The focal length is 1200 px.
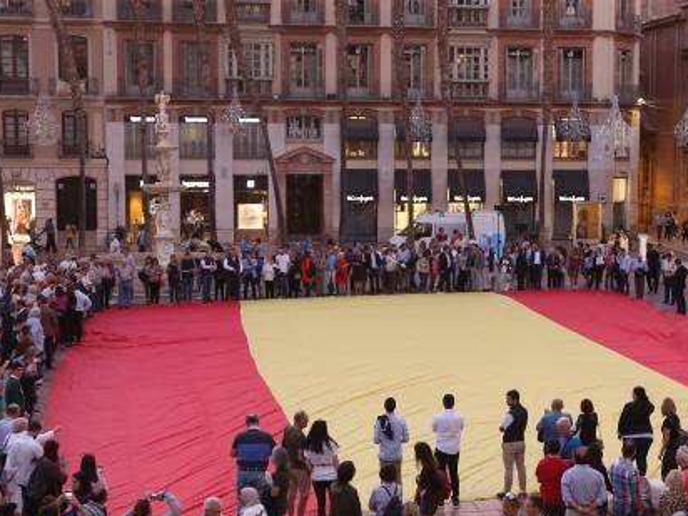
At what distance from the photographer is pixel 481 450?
1901 centimetres

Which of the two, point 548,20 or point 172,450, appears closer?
point 172,450

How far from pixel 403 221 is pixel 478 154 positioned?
4.89 meters

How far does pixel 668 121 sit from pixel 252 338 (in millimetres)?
46304

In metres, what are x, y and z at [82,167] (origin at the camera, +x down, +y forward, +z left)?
(-3.78, 51.26, 10.91)

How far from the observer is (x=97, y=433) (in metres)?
20.5

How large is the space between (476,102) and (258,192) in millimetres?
11371

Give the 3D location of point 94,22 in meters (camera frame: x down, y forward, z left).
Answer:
(-10.95, 56.82, 11.56)

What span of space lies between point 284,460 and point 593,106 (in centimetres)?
4662

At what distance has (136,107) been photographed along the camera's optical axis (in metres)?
56.8

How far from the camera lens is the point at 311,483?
15809mm

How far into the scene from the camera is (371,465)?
60.0 feet

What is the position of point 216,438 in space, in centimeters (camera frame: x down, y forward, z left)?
(298, 2007, 210)

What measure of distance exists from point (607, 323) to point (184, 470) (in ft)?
51.7

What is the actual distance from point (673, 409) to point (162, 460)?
26.0 ft

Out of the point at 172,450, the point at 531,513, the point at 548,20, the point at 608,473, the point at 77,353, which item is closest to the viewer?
the point at 531,513

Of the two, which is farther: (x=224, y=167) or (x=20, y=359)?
(x=224, y=167)

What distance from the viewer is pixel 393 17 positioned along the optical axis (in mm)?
53171

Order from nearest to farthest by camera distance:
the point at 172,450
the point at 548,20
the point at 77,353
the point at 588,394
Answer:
the point at 172,450 < the point at 588,394 < the point at 77,353 < the point at 548,20

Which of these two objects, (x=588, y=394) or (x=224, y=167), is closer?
(x=588, y=394)

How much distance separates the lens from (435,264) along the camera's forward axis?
36.4 metres

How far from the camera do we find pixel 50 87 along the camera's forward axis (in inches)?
2238

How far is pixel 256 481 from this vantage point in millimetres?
13940
